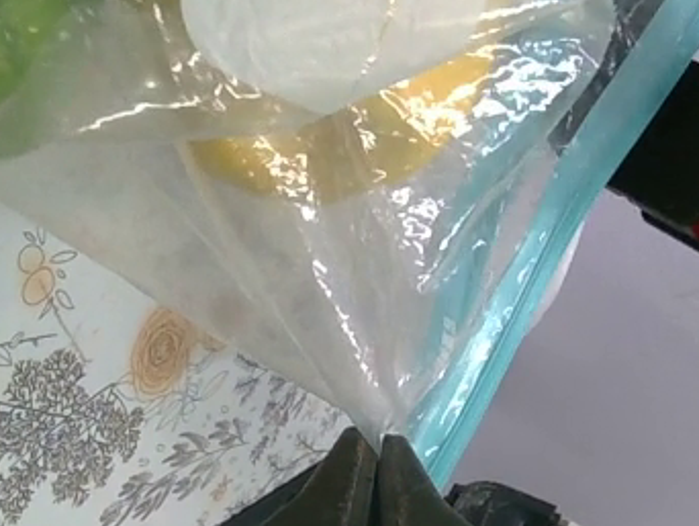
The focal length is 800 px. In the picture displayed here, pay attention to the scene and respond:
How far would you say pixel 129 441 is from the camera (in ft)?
1.025

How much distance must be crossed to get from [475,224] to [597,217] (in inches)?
25.35

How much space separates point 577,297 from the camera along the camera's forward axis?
781 millimetres

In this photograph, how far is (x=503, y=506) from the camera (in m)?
0.515

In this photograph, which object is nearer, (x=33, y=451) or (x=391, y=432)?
(x=391, y=432)

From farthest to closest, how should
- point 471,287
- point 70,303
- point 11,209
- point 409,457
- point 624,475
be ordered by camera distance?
point 624,475 → point 70,303 → point 11,209 → point 471,287 → point 409,457

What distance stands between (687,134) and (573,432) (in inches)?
23.57

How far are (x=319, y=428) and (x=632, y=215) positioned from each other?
413mm

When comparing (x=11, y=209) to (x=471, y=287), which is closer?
(x=471, y=287)

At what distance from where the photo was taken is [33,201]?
8.73 inches

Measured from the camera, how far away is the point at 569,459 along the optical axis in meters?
0.799

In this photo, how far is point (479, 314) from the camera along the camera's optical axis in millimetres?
162

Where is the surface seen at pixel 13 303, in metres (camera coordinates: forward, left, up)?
(0.240, 0.099, -0.012)

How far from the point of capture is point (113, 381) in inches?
11.55

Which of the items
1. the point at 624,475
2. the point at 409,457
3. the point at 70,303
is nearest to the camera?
the point at 409,457

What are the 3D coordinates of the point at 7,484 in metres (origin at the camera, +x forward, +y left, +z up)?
(0.257, 0.111, -0.071)

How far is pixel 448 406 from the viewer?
6.21 inches

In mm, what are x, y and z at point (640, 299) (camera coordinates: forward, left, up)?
(756, -279, -35)

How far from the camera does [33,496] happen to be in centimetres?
27.0

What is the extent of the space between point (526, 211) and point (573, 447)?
684 millimetres

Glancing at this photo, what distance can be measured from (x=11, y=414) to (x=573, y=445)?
2.150 ft

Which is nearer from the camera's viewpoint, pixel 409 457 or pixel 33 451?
pixel 409 457

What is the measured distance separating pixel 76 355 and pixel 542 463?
63.9cm
